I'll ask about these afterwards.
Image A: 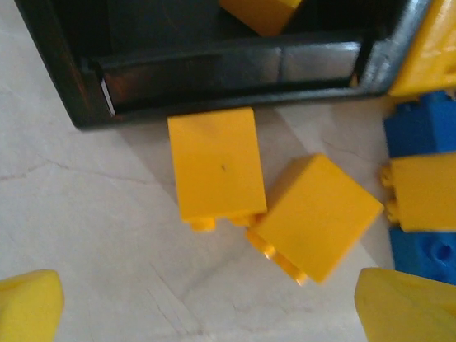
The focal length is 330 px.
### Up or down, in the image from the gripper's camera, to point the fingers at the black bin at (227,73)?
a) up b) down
a) up

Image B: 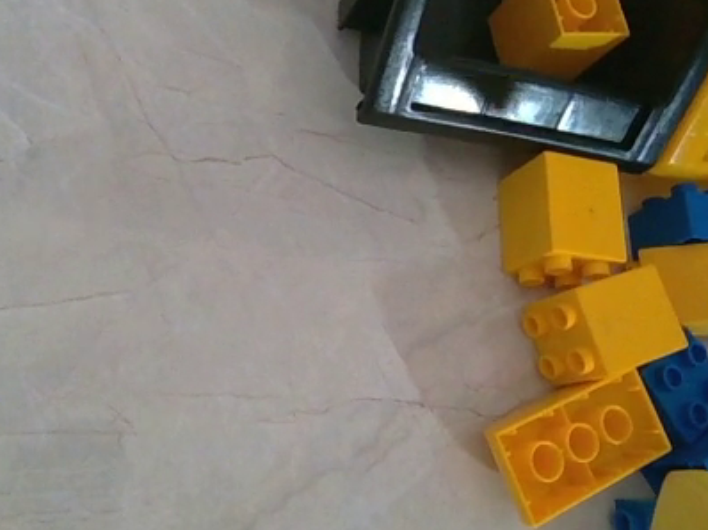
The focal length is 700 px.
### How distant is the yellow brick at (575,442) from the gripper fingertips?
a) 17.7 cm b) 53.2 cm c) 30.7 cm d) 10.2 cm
a) 17.7 cm

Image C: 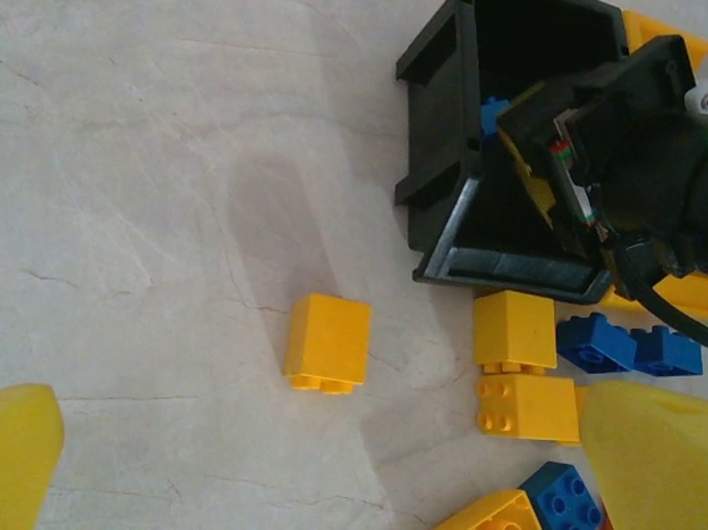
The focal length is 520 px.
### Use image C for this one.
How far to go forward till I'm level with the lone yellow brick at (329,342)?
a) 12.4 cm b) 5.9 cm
a) 12.4 cm

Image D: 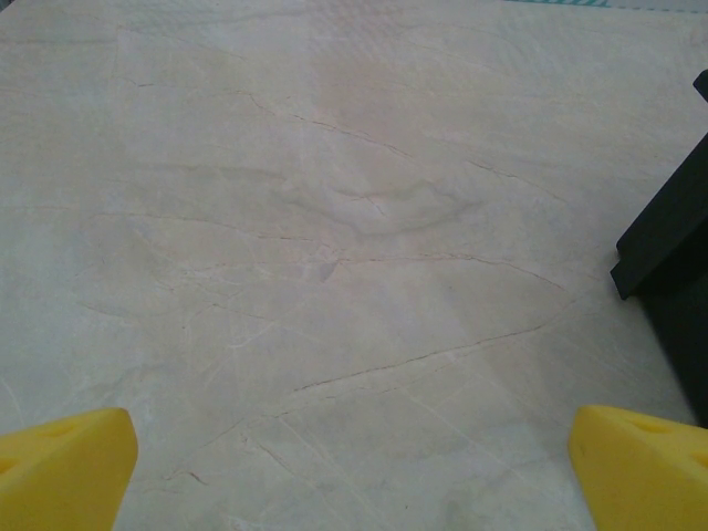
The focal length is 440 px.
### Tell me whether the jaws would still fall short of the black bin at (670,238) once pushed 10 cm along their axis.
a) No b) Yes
a) No

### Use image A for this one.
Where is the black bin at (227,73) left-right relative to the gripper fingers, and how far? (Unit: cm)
Right: 0.7 cm

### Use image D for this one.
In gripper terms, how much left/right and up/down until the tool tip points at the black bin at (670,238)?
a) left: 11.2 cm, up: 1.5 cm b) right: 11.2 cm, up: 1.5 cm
b) right: 11.2 cm, up: 1.5 cm

